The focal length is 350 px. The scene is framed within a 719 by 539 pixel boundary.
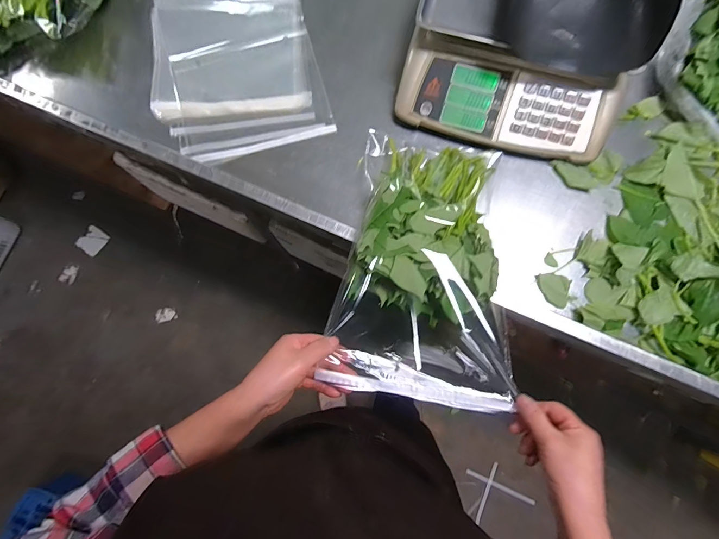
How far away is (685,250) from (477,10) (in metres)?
0.503

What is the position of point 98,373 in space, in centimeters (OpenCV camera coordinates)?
(-91.2, 36.3, 122.0)

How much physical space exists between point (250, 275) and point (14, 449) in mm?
931

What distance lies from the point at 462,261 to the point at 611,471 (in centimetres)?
141.7

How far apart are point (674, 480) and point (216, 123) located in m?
1.770

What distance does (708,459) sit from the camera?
1154mm

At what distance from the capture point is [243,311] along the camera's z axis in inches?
53.64

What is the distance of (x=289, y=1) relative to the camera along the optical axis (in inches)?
25.50

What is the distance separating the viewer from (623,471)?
128.5cm

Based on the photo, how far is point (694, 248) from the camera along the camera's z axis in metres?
0.558

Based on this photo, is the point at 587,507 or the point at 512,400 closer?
the point at 587,507

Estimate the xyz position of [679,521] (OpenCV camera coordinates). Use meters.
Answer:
(1.100, 0.865, 1.202)

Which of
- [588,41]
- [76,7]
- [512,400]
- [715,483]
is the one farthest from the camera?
[715,483]

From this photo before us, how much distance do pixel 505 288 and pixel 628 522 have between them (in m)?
1.310

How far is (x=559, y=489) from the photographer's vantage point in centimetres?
34.0

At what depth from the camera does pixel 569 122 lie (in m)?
0.556

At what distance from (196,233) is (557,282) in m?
1.200

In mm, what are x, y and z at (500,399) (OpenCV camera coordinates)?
(165, 152, 409)

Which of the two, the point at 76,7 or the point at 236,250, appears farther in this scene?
the point at 236,250

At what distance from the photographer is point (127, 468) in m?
0.320

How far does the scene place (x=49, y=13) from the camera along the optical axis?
579 mm

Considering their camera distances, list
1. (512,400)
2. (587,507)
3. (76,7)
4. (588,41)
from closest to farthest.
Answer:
(587,507)
(512,400)
(588,41)
(76,7)
